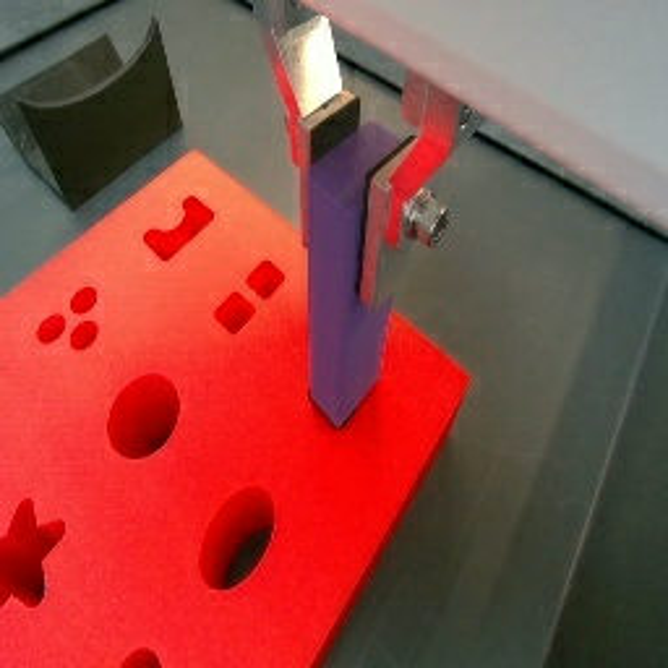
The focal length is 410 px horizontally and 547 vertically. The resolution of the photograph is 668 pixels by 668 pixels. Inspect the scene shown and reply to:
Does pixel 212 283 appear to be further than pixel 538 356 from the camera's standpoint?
No

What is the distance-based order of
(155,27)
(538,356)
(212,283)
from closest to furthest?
(212,283)
(538,356)
(155,27)

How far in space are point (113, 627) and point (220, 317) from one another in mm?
124

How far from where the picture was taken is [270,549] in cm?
17.5

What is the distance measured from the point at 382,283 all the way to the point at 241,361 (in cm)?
10.9

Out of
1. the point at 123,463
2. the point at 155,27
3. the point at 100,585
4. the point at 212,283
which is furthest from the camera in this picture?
the point at 155,27

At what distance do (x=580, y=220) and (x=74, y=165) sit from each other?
0.42 m

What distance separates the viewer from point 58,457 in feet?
0.64

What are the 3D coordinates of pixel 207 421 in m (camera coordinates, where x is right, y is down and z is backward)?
(-0.059, 0.031, -0.202)

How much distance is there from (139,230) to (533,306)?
276 millimetres

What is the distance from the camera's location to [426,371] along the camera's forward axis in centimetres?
21.5

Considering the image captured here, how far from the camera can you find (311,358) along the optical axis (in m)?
0.18

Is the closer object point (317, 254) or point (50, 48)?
point (317, 254)

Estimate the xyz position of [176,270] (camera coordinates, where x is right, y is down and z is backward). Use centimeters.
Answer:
(-9.1, -3.0, -24.6)

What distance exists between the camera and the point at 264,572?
17.1cm

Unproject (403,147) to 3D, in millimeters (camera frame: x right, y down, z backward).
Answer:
(21, -39, -113)

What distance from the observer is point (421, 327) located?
28.9 cm

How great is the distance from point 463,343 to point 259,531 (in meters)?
0.16

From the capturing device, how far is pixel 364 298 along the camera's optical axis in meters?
0.14

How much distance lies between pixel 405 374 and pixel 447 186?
0.19 meters

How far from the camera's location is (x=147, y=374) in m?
0.21

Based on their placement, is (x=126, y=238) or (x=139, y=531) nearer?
(x=139, y=531)

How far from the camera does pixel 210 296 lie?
0.778 feet
